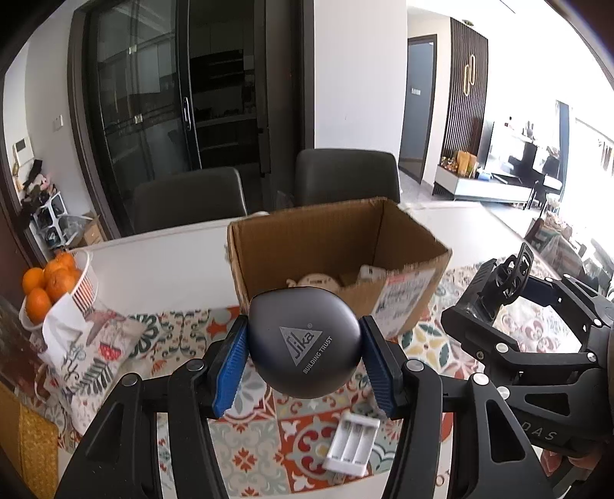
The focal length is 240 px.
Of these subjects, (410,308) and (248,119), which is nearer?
(410,308)

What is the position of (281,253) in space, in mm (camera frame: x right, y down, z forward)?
(-34, -11, 340)

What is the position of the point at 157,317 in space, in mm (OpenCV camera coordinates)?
(-260, 100, 353)

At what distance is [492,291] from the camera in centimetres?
11.4

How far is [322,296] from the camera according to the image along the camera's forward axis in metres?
0.110

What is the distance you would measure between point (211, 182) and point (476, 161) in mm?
2768

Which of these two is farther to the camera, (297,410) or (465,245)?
(465,245)

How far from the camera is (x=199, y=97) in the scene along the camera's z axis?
2463 mm

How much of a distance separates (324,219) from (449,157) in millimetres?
2869

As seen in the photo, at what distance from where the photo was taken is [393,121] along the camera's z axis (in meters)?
1.265

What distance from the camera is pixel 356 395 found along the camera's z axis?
0.863 feet

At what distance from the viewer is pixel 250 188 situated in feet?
8.244

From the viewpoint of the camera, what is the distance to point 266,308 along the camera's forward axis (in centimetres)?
11.0

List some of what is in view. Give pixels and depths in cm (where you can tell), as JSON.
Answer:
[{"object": "open cardboard box", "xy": [307, 246], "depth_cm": 34.8}, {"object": "patterned pouch", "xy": [92, 353]}, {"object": "dark grey oval case", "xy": [305, 344], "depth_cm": 9.9}, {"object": "white battery holder", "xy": [351, 443], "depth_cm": 20.7}]

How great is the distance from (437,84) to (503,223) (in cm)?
246.3

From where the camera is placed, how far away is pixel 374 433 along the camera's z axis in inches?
8.42

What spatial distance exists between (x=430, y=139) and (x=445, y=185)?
654mm

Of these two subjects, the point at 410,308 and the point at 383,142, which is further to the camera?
the point at 383,142
